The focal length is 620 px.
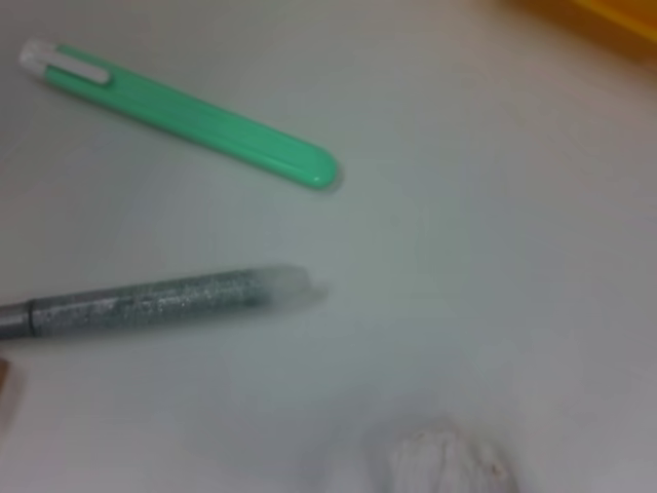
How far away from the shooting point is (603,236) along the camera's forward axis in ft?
0.800

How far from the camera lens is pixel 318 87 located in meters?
0.253

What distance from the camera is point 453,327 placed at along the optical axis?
236mm

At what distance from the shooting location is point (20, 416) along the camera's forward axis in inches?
8.95

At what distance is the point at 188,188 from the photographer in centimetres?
24.5

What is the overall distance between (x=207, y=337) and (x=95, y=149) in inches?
3.43

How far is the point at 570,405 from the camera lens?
0.760ft

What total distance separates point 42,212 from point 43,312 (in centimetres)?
4.3

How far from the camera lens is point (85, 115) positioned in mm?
250

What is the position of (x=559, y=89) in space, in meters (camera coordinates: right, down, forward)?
(0.091, -0.064, 0.255)

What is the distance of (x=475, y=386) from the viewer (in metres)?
0.232

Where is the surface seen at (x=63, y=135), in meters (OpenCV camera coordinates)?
(-0.108, -0.045, 0.248)

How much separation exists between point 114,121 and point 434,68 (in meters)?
0.131

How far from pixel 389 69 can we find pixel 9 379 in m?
0.188

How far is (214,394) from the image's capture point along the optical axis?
0.230 meters

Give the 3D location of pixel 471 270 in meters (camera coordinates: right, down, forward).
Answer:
(0.053, 0.009, 0.240)

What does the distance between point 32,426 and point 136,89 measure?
13.1cm

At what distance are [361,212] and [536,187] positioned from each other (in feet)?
0.229
